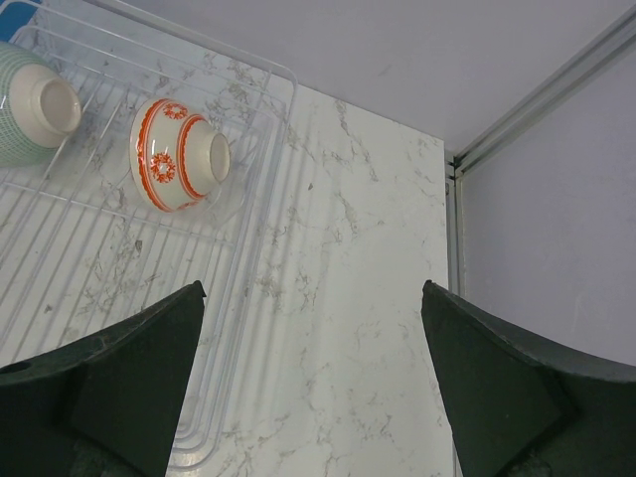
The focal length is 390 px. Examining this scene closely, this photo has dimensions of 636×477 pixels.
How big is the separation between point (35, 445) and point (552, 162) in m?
0.594

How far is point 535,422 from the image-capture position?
73 mm

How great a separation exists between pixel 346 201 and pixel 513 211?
244 mm

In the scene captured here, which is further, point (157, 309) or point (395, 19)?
point (395, 19)

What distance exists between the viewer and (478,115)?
1.994ft

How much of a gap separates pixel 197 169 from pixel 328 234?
0.679 feet

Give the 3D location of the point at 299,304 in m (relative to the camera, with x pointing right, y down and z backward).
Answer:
(-0.020, 0.077, -0.459)

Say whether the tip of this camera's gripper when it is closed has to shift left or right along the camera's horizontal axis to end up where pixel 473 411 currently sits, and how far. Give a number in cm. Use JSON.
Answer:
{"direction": "right", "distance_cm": 4.3}

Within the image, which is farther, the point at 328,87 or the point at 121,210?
the point at 328,87

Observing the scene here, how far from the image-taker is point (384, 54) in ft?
1.752

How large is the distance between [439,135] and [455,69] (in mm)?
134

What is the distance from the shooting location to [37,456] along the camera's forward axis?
0.063 metres

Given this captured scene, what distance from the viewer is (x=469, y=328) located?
0.339ft

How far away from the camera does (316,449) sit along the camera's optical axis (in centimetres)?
40.5

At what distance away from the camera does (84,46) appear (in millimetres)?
474

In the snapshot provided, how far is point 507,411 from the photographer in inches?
3.29

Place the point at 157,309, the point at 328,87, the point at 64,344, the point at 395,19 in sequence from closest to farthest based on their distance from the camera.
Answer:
the point at 157,309, the point at 64,344, the point at 395,19, the point at 328,87

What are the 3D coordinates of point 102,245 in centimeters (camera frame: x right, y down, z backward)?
(-22.4, 0.7, -40.6)

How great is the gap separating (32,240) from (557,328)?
57.5 cm

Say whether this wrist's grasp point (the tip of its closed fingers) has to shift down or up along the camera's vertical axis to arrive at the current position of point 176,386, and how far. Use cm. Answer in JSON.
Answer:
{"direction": "down", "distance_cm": 2.5}

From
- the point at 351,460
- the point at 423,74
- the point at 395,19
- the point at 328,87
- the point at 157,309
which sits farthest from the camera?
the point at 328,87

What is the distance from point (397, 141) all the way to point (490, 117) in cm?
14.7

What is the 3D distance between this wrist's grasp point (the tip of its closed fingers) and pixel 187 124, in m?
0.265

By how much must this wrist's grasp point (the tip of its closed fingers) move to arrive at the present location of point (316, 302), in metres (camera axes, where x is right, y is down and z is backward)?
(0.002, 0.055, -0.319)

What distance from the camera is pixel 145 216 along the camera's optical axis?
434mm

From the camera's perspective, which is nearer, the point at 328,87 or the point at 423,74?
the point at 423,74

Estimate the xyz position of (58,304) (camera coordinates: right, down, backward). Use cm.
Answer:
(-24.9, 6.3, -37.1)
